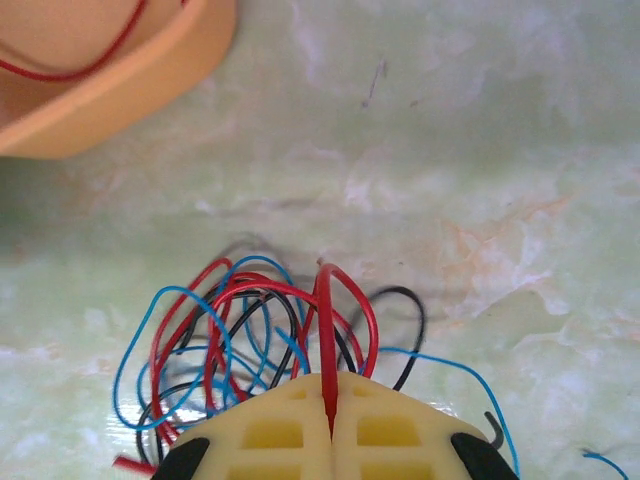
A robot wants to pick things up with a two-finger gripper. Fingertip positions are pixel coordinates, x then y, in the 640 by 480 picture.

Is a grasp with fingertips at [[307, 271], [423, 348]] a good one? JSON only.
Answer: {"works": false, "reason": "blocked"}

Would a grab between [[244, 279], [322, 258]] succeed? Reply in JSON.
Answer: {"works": false, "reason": "misses"}

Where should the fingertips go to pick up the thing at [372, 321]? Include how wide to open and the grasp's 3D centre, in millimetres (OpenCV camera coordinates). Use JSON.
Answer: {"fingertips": [[339, 317], [392, 302]], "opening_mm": 29, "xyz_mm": [22, 36, 201]}

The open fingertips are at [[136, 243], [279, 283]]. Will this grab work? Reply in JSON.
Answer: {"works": false, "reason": "finger_hits_object"}

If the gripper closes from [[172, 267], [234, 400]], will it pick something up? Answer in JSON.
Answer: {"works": false, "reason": "slips"}

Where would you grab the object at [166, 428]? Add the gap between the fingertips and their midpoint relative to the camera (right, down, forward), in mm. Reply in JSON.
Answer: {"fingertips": [[162, 320], [256, 369]], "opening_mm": 56, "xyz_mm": [-60, 55, 206]}

